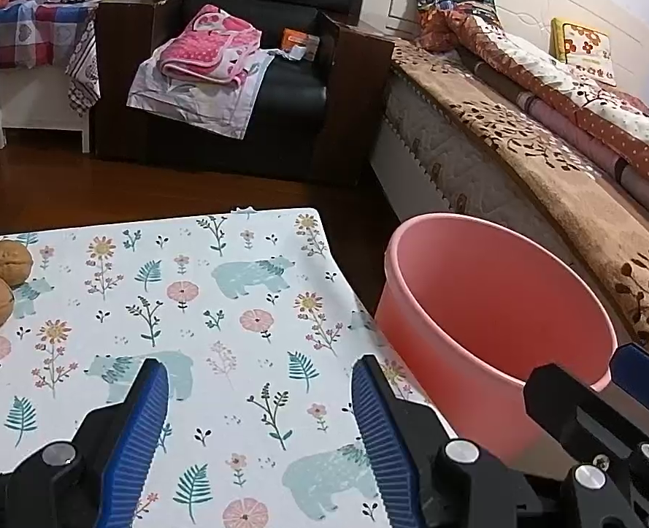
**In this photo, does the point at (116, 291) lie less than 20 cm from the point the shot was taken from?**
no

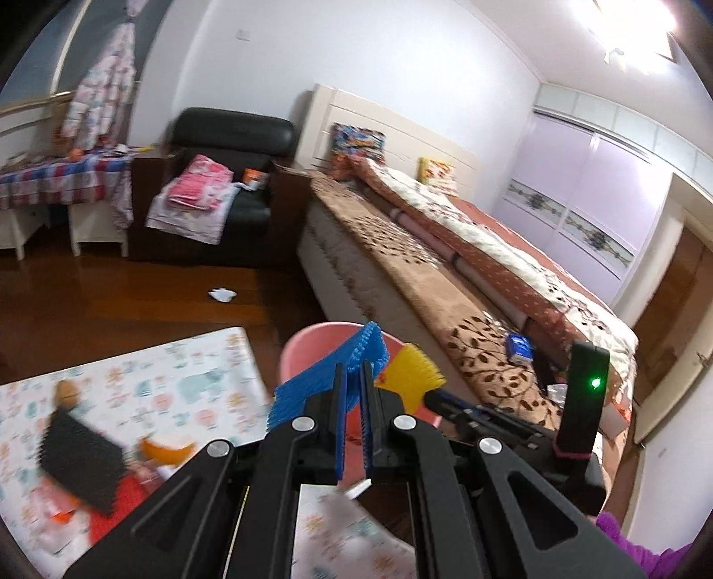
**In this photo, does the point at (302, 369) lie less than 20 cm from the point the shot was taken from?**
no

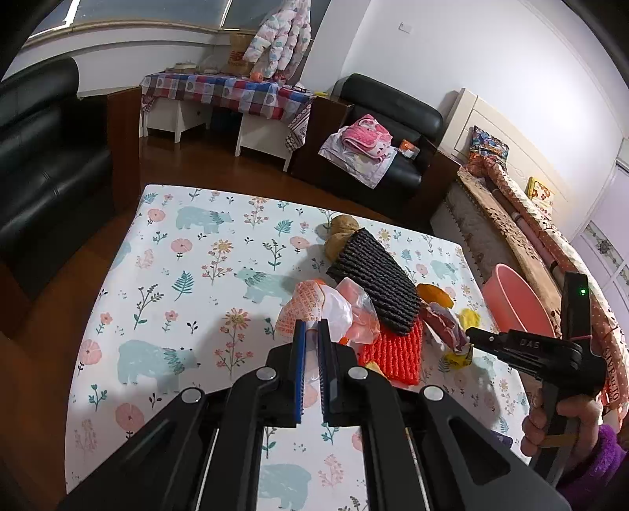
**In this photo, does the point at (212, 222) lie less than 10 cm from the point the shot was taken from?**
no

